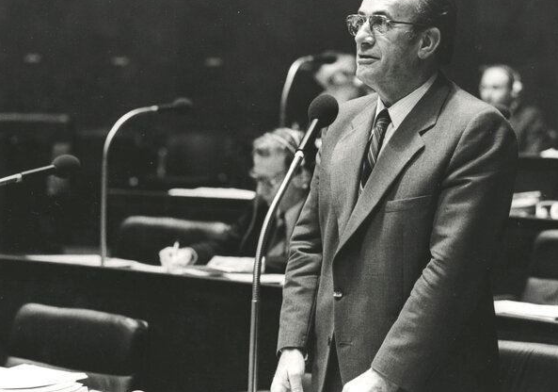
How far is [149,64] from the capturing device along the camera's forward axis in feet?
57.6

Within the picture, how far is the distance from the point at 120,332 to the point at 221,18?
1194 cm

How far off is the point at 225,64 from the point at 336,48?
1263mm

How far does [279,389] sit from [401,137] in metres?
0.54

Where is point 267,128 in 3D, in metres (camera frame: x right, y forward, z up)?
(-0.10, 17.00, 0.57)

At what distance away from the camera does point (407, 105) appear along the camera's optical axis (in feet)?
12.5

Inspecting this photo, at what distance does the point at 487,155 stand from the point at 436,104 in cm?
25

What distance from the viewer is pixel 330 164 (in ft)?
13.1

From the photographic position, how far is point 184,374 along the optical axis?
687 cm

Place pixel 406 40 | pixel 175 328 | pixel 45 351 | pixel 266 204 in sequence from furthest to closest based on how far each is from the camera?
pixel 266 204 > pixel 175 328 > pixel 45 351 > pixel 406 40

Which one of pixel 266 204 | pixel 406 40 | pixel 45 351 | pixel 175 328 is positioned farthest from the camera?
pixel 266 204

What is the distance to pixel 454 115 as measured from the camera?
3624mm

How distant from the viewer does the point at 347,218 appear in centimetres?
380

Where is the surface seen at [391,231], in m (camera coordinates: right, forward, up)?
(0.21, 3.64, -0.06)

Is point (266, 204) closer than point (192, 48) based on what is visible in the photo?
Yes

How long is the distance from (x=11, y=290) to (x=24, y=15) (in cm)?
910

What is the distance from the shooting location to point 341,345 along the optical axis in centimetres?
377

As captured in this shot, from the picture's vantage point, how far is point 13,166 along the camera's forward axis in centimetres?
1254

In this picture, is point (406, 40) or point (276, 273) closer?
point (406, 40)

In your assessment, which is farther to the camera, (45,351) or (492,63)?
(492,63)

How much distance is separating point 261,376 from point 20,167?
251 inches

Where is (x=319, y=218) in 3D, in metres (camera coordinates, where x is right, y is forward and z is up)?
(0.08, 4.05, -0.04)

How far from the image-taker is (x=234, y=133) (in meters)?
17.7
